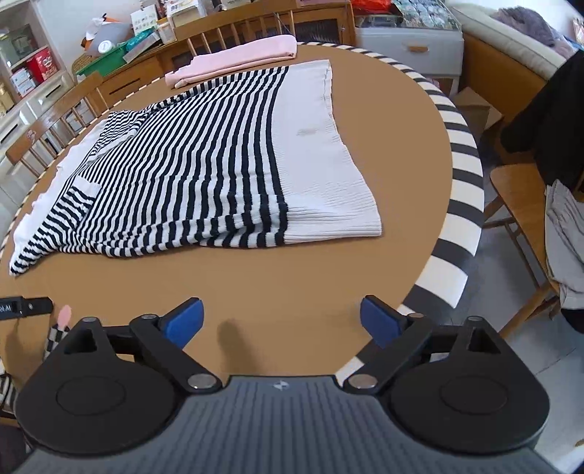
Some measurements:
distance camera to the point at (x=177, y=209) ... 9.3 inches.
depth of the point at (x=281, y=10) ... 26.3 inches.
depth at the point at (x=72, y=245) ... 9.7 inches.
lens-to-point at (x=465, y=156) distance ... 8.4 inches.
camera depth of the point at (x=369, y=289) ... 6.5 inches.
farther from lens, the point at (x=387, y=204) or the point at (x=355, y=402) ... The point at (x=387, y=204).
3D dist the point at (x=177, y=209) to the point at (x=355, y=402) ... 9.0 inches.
